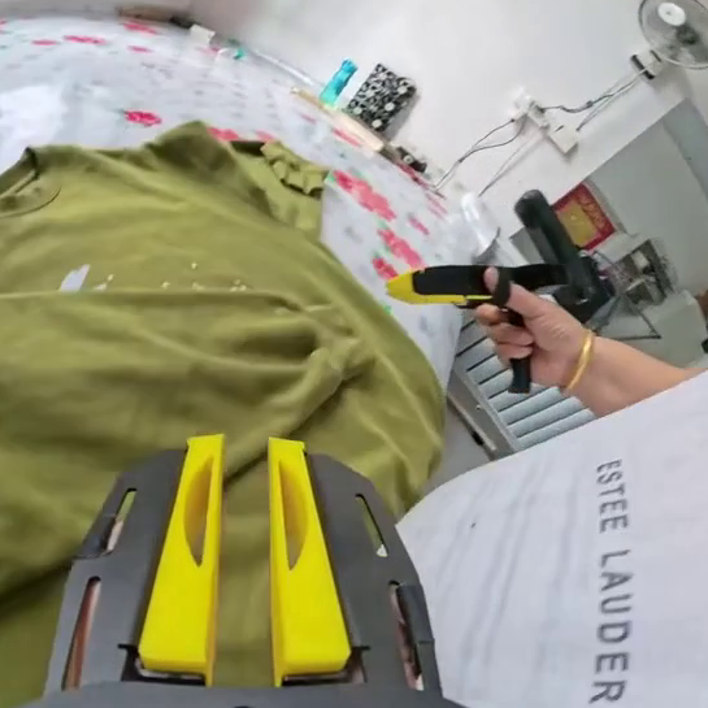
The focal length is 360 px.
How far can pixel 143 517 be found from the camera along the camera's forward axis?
0.070m

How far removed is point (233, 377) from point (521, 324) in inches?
11.17

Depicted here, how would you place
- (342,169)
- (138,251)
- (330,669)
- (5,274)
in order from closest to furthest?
(330,669), (5,274), (138,251), (342,169)

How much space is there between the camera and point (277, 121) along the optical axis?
90.9cm

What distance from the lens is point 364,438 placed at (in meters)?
0.365

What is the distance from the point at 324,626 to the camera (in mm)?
58

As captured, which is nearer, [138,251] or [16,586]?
[16,586]

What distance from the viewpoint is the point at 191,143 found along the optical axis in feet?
1.463

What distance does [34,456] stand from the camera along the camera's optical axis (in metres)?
0.166

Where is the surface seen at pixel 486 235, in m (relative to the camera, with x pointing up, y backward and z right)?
(0.537, -1.616, 0.604)

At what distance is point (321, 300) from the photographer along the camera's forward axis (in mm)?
454

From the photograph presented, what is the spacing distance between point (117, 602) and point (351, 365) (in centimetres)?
36.0

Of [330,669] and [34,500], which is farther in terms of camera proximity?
[34,500]

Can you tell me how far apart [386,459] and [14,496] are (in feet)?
1.051

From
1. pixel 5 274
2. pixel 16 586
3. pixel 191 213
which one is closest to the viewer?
pixel 16 586

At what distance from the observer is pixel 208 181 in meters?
0.466

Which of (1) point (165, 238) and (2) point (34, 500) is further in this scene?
(1) point (165, 238)

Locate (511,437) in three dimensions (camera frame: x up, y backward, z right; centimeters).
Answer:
(-38.7, -184.0, 83.7)

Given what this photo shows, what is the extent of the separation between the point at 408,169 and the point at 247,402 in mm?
1519

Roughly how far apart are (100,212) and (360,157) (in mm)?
992

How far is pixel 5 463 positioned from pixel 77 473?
0.050 metres

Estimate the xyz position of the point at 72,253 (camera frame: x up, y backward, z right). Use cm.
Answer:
(10.8, -26.7, -24.7)

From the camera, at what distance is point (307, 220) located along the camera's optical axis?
22.49 inches
